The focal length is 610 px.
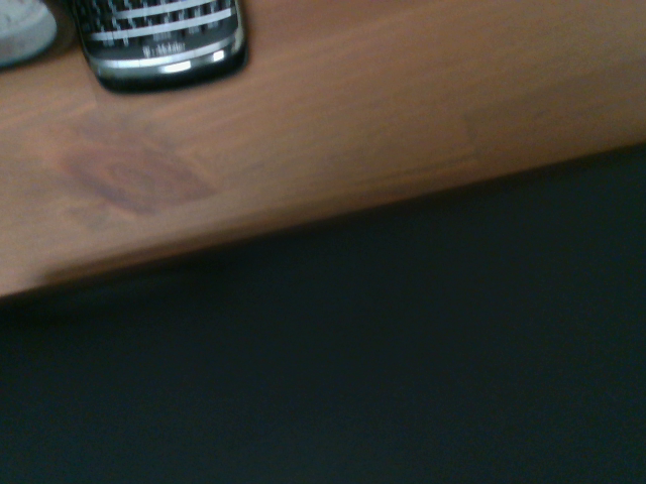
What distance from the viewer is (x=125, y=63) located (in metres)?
0.226

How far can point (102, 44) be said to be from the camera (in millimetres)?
226

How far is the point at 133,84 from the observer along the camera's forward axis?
9.08 inches

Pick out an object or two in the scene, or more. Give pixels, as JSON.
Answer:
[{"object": "keypad phone", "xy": [163, 40]}]

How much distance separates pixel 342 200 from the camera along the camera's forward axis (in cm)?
25.1

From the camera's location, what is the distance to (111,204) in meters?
0.250

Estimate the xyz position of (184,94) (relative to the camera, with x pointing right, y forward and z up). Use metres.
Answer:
(-0.055, 0.240, 0.056)

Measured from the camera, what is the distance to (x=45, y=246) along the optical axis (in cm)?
25.3

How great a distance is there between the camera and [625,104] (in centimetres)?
24.6

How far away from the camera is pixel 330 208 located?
0.252 metres
